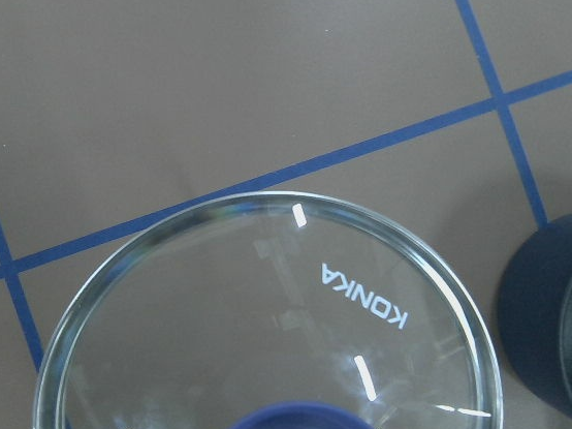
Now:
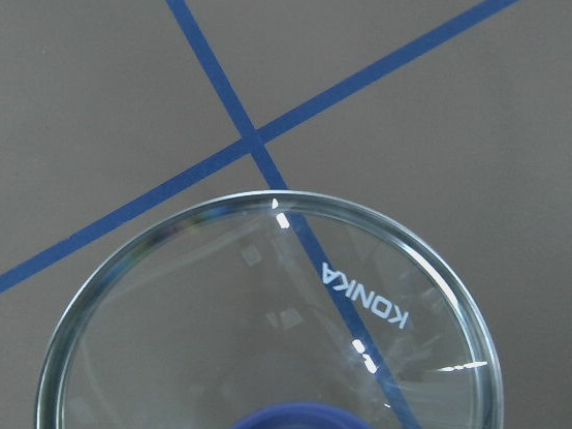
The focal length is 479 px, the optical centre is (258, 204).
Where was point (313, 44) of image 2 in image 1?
[71, 202]
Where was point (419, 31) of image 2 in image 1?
[157, 207]
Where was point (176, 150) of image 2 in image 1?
out of view
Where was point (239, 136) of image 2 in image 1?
out of view
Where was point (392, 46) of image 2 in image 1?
[134, 214]
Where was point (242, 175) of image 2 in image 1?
out of view
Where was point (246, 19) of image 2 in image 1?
[22, 171]
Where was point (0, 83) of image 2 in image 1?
out of view
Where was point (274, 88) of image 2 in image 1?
[33, 230]
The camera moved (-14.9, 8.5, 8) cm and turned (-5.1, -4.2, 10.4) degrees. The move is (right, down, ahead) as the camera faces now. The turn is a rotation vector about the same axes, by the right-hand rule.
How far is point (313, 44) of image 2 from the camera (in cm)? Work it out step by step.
Match in image 1: (71, 202)
Lens distortion: small
With the camera's turn undone = (71, 202) rotated by (5.1, 4.2, -10.4) degrees = (109, 190)
Parallax in x = 109 - 313 = -204 px
Pixels from centre = 109 - 258 = -149 px
Depth = (focal length × move right - pixels from centre × move ahead) / parallax = (479 × (-14.9) - (-149) × 8) / (-204) = (-7137.1 - (-1192)) / (-204) = -5945.1 / (-204) = 29.1 cm
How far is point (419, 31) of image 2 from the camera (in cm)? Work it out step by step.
Match in image 1: (157, 207)
Lens distortion: small
With the camera's turn undone = (157, 207) rotated by (5.1, 4.2, -10.4) degrees = (191, 180)
Parallax in x = 191 - 419 = -228 px
Pixels from centre = 191 - 258 = -67 px
Depth = (focal length × move right - pixels from centre × move ahead) / parallax = (479 × (-14.9) - (-67) × 8) / (-228) = (-7137.1 - (-536)) / (-228) = -6601.1 / (-228) = 29.0 cm
